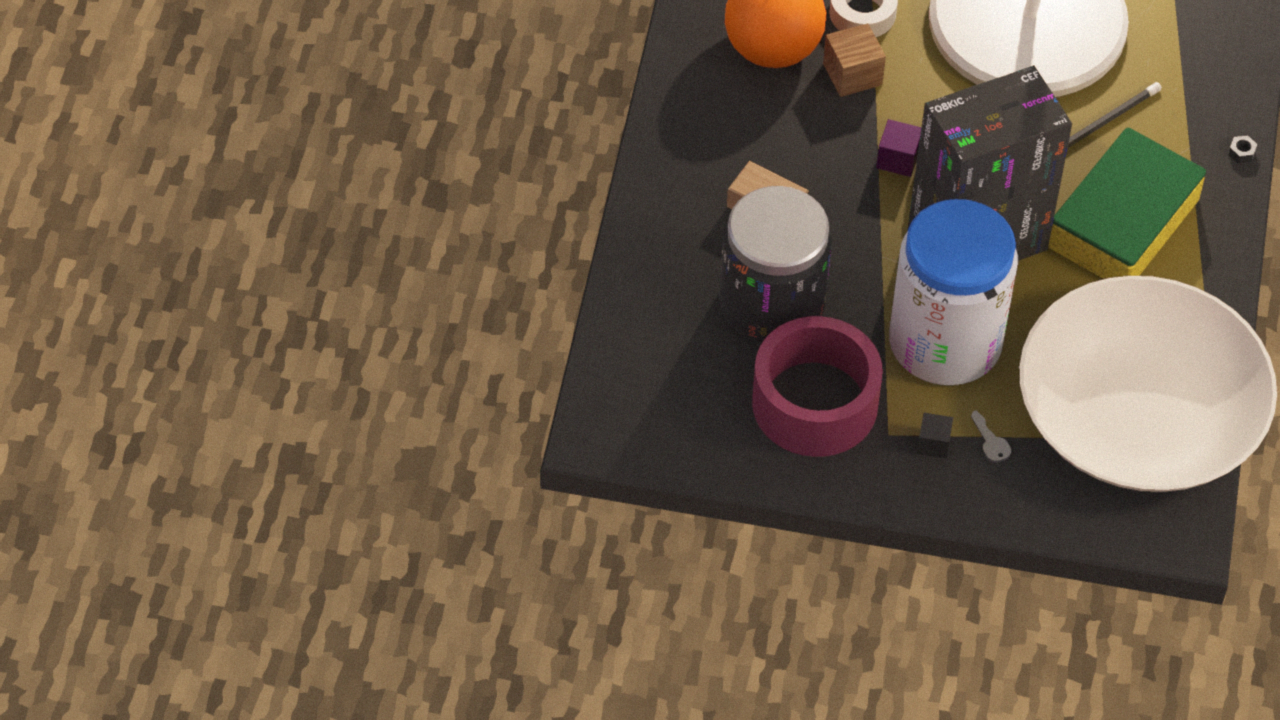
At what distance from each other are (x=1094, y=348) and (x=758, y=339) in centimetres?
25.9

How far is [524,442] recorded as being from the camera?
354.6cm

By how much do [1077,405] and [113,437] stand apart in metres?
1.273

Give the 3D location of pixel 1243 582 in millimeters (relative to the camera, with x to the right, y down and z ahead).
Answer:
(610, 225, 3466)

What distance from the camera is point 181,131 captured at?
12.355ft

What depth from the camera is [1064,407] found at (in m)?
2.615

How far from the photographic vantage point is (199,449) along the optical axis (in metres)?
3.535

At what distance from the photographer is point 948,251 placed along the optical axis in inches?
100.05

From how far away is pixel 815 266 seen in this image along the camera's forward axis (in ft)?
8.491

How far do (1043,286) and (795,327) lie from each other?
21.8 cm

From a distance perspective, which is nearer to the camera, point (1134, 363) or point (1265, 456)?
point (1134, 363)

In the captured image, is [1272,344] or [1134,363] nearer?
[1134,363]

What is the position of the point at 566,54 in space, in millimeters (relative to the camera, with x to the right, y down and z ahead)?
(-82, -342, 3836)

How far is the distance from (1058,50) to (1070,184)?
12.5 cm

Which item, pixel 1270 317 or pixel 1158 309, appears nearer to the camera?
pixel 1158 309

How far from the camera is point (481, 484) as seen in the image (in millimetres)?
3516

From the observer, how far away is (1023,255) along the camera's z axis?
2697 millimetres
